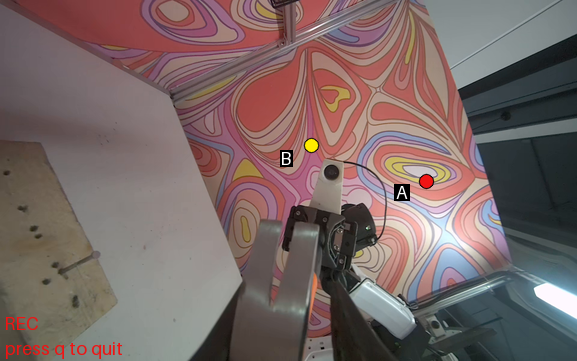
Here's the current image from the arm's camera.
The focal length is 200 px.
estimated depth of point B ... 73.7 cm.
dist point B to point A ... 43.1 cm.
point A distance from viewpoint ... 73.0 cm.
